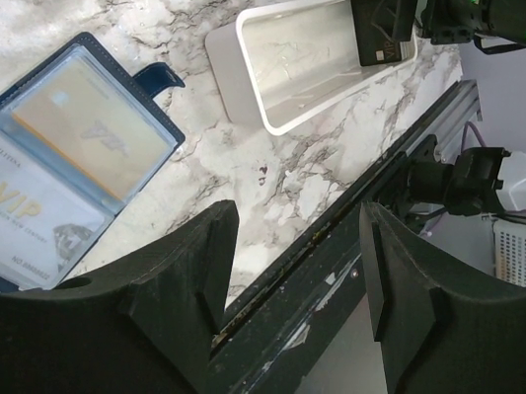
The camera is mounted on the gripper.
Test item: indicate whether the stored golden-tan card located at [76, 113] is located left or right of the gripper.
left

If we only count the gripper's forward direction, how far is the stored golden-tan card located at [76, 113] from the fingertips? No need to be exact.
10 cm

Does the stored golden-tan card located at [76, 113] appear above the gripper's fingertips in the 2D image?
yes

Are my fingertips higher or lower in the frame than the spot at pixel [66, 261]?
higher

